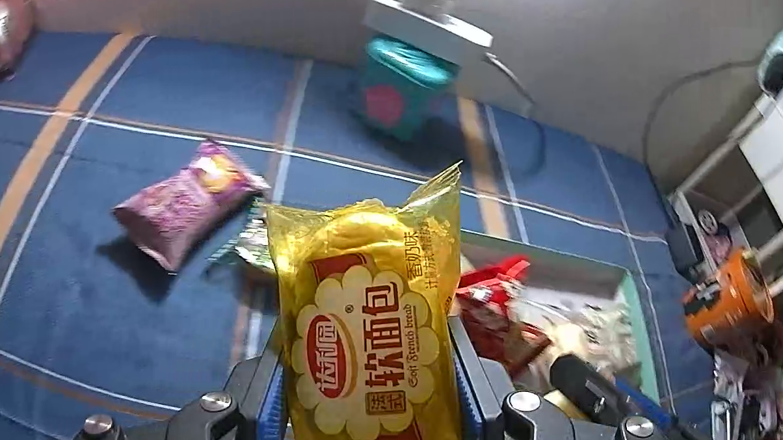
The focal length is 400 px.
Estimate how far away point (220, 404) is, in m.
0.076
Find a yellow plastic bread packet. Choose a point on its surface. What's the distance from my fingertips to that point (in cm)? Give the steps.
Where the fingertips would meet: pixel (364, 328), depth ≈ 13.1 cm
Yellow plastic bread packet: pixel (368, 275), depth ≈ 9.4 cm
Ahead = object depth − fingertip depth = 9.4 − 13.1 = -3.7 cm
Right of the fingertips ≈ 0.1 cm
Down from the fingertips ≈ -2.3 cm
Straight-line distance = √(ahead² + right² + down²) = √((-3.7)² + 0.1² + (-2.3)²) = 4.4 cm
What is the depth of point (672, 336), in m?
0.374
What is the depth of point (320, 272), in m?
0.097
